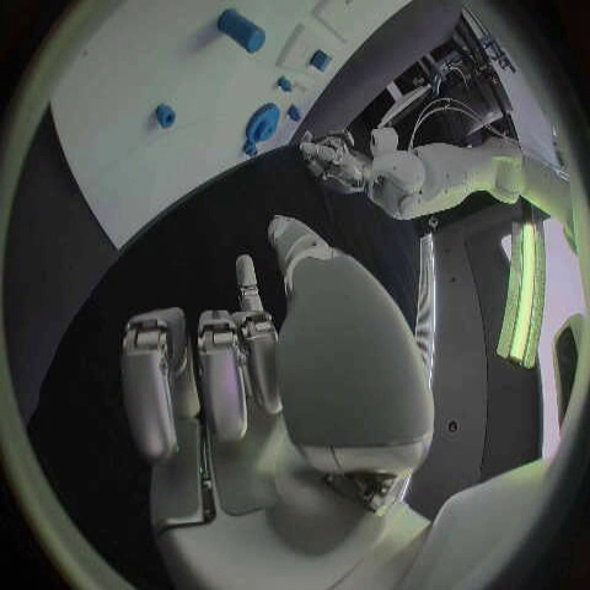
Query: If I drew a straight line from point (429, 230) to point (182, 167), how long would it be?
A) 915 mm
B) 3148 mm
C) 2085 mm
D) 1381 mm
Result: B)
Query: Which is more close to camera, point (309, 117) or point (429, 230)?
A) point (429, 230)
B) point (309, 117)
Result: B)
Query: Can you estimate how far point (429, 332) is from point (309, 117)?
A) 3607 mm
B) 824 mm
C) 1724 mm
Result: C)
